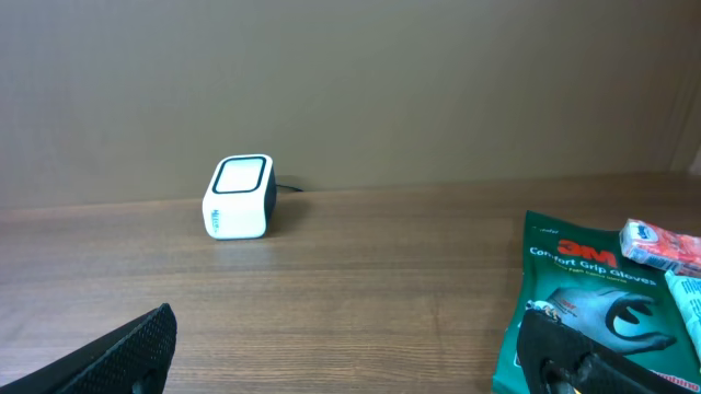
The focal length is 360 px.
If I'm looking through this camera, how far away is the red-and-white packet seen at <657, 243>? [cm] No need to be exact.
37 centimeters

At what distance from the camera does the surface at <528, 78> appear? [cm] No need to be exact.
55 centimeters

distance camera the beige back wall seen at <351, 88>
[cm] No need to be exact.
56 centimeters

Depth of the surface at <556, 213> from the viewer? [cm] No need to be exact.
50 centimeters

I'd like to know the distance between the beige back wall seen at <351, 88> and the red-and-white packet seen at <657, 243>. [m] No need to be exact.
0.44 meters

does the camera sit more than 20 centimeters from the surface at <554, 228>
yep

